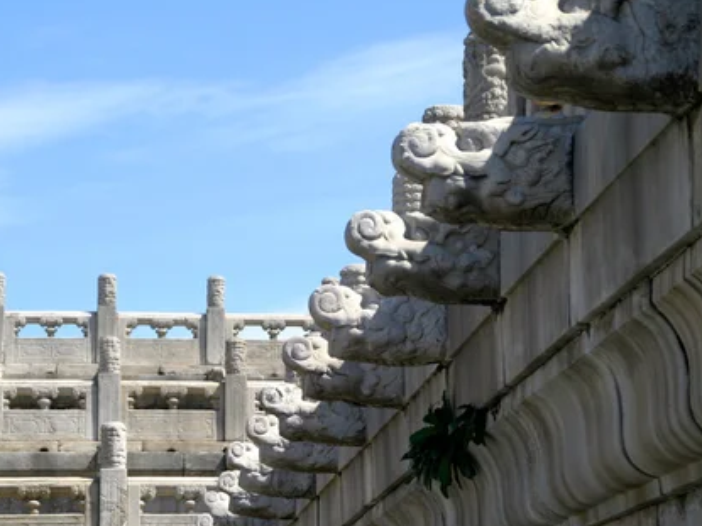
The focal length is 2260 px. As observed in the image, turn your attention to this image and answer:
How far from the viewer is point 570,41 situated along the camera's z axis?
6.66 meters

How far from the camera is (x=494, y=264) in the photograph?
391 inches

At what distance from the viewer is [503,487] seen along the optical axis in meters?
10.4

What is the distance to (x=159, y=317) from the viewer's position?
41741 mm

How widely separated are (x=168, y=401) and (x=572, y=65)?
3238cm

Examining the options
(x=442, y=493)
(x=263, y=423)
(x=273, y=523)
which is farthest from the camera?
(x=273, y=523)

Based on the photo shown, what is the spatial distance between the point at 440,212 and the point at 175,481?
25.8m

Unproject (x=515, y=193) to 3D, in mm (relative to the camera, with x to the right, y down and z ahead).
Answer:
(594, -251, 8156)

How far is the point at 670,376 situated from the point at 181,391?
31579 millimetres

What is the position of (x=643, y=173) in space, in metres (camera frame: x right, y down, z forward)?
(0.95, -0.29, 7.34)

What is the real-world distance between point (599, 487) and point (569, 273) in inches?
33.2

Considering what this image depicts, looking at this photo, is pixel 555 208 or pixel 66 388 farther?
pixel 66 388

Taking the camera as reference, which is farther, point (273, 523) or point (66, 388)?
point (66, 388)

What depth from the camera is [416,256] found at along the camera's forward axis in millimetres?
9709

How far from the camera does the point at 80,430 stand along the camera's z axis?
120ft

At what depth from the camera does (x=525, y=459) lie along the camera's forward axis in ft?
32.6

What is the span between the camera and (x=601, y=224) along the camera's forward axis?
798cm

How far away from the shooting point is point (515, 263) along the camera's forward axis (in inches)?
376

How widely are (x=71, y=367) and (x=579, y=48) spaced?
112ft

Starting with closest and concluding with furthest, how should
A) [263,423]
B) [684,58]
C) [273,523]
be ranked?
[684,58] → [263,423] → [273,523]

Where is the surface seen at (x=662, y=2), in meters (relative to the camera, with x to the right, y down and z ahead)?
(0.92, -0.77, 6.69)

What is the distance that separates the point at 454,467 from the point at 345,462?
15.5ft

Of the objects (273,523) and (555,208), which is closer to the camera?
(555,208)
